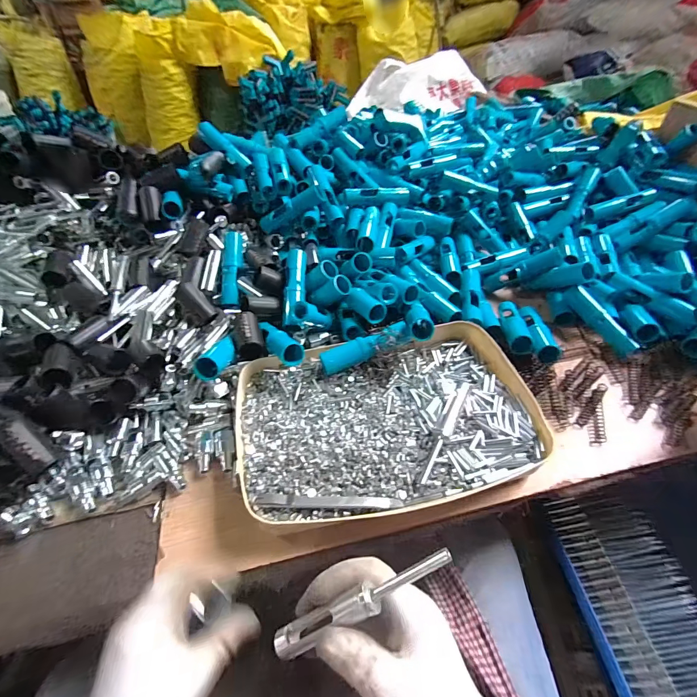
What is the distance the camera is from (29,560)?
0.381m

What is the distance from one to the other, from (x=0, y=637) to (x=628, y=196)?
1.063m

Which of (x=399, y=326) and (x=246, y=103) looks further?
(x=246, y=103)

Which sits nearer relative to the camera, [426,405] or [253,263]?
[426,405]

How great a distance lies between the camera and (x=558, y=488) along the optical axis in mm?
402

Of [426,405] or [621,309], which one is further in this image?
[621,309]

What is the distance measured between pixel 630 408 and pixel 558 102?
3.611ft

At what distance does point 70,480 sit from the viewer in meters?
0.421

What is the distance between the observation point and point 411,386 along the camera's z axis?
0.467 m

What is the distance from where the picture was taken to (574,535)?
555 millimetres

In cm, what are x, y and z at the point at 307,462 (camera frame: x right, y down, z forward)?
(-4.2, 11.8, 37.9)

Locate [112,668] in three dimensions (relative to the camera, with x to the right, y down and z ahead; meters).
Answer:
(-0.163, 0.221, 0.252)

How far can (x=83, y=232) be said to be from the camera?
0.607 metres

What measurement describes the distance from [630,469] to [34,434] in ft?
2.200

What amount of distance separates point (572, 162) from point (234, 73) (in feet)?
7.083

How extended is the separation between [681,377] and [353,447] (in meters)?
0.450

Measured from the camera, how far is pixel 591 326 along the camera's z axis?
54.7 cm

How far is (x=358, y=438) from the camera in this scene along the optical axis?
1.331 feet

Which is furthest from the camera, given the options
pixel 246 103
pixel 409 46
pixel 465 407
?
pixel 409 46

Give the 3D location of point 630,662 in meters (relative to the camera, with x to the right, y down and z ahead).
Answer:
(0.364, 0.406, 0.472)

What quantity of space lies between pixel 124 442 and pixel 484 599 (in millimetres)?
483

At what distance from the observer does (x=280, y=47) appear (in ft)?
6.885

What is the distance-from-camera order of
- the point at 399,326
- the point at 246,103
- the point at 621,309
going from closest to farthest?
the point at 399,326 < the point at 621,309 < the point at 246,103
